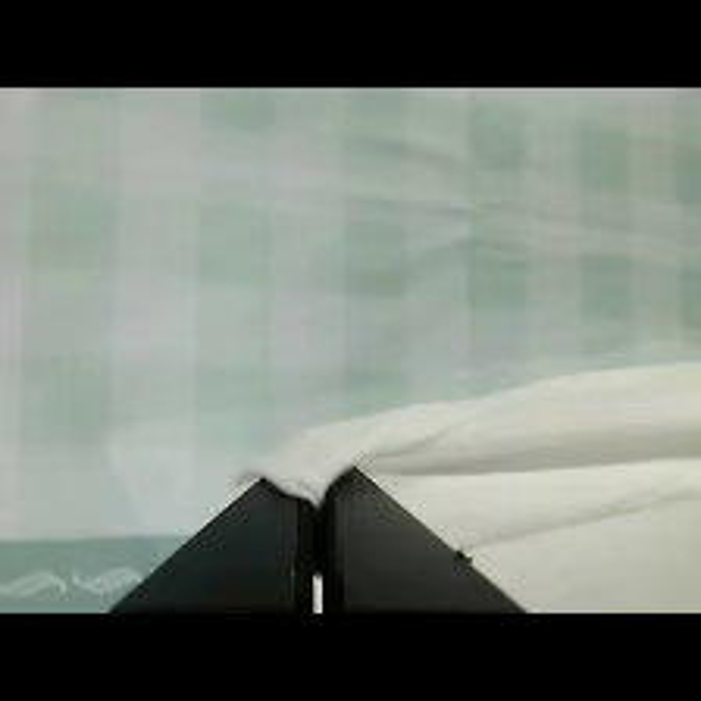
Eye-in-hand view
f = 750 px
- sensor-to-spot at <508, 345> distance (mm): 424
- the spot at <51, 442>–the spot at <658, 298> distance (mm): 356
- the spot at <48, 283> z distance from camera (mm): 341
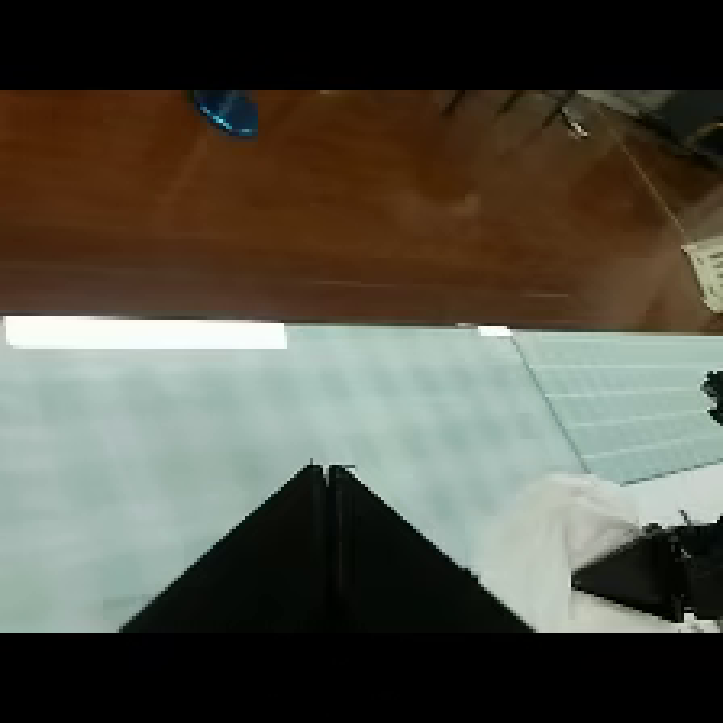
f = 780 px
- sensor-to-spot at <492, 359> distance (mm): 1044
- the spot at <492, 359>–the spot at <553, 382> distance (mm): 119
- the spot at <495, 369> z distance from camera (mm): 1037
